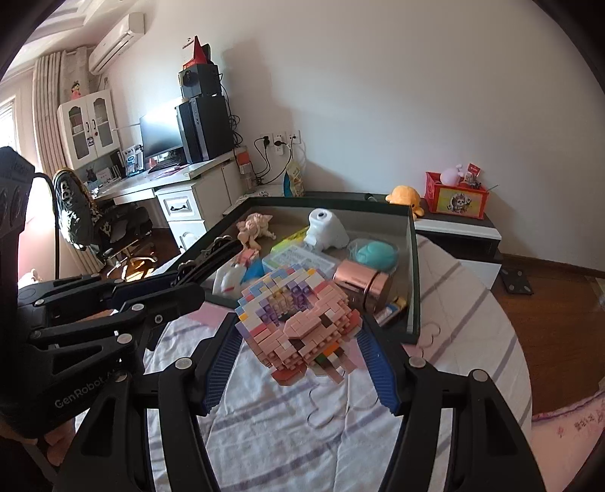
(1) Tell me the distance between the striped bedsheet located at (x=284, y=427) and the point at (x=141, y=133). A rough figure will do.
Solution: around 198 cm
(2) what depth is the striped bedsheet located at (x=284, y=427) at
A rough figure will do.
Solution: around 15 cm
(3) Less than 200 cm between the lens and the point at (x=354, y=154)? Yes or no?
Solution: yes
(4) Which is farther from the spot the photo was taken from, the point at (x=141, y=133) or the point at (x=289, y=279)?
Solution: the point at (x=141, y=133)
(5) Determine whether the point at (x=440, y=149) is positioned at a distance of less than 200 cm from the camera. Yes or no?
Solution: yes
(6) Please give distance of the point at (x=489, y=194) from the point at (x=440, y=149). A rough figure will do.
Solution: around 43 cm
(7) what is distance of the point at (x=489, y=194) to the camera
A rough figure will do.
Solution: around 102 cm
